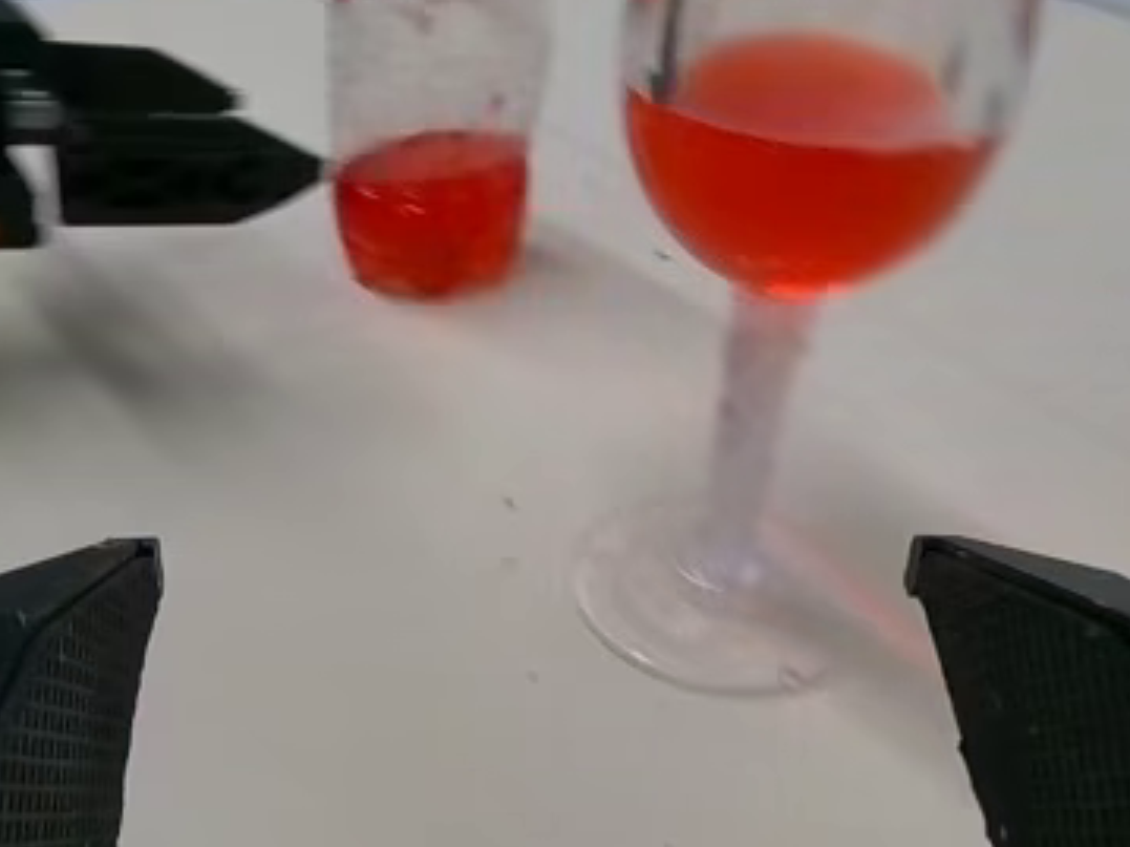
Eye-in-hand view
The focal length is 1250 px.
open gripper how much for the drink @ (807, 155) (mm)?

49 millimetres

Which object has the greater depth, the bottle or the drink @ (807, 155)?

the bottle

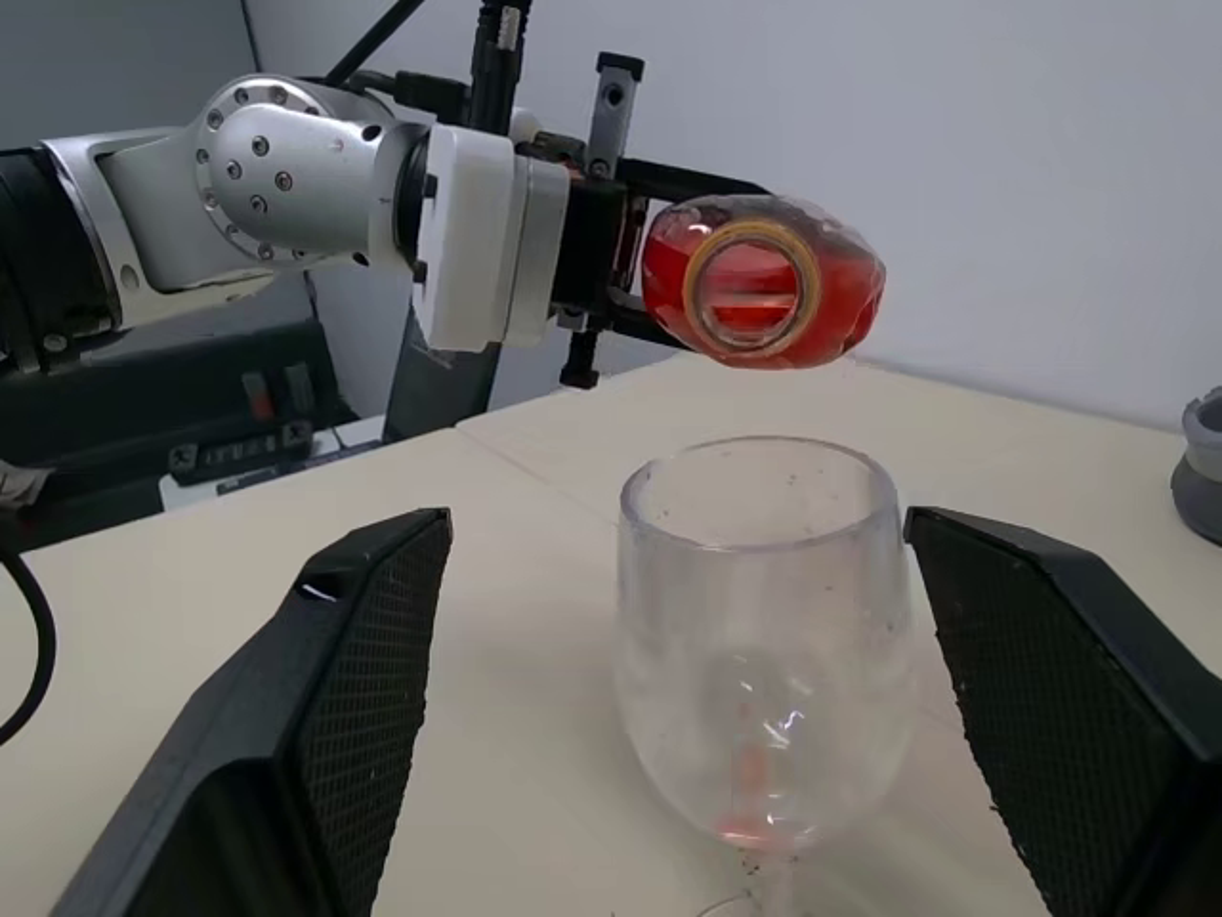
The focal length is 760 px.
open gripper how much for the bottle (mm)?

43 millimetres

